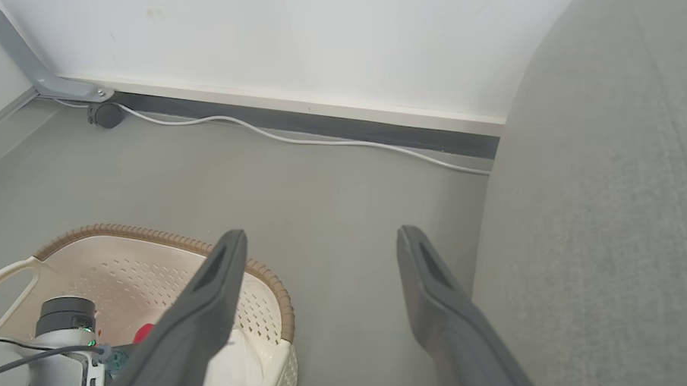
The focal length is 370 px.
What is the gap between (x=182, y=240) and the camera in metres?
0.332

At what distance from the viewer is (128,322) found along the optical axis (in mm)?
429

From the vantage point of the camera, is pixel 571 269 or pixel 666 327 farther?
pixel 571 269

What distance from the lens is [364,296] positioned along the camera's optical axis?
1.466ft

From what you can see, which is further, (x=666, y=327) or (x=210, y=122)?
(x=210, y=122)

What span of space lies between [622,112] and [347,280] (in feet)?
1.166

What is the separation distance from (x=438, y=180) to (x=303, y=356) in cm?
30.7

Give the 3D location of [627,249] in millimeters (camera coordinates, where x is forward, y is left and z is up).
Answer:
(124, -90, -18)

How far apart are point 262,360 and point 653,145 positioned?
1.249 ft

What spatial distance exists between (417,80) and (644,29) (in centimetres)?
37.0

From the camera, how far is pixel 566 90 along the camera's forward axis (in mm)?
203

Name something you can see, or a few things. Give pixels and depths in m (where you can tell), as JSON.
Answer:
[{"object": "basket", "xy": [136, 233], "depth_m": 0.343}, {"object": "grey seat", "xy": [650, 206], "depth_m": 0.124}, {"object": "white cable", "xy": [285, 139]}, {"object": "grey rail", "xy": [5, 32], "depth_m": 0.636}]

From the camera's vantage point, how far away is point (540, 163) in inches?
7.99

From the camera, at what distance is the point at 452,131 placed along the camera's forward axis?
1.897 feet

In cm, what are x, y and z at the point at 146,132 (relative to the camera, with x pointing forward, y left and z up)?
(70.7, 39.1, 11.9)

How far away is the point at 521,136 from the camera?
251 millimetres

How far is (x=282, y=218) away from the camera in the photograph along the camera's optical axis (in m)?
0.537
